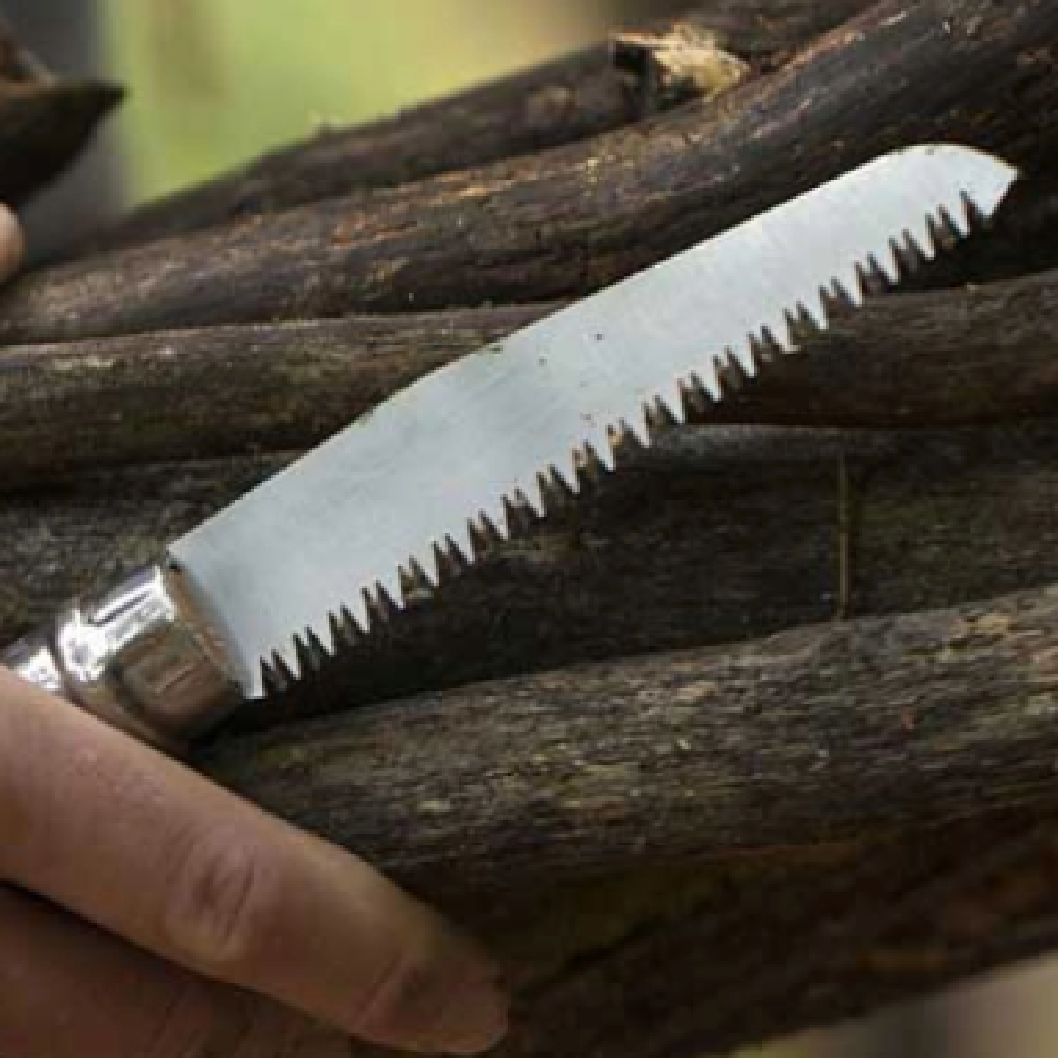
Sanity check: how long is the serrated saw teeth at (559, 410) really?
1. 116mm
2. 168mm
1
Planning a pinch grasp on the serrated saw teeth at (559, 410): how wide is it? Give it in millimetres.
21mm
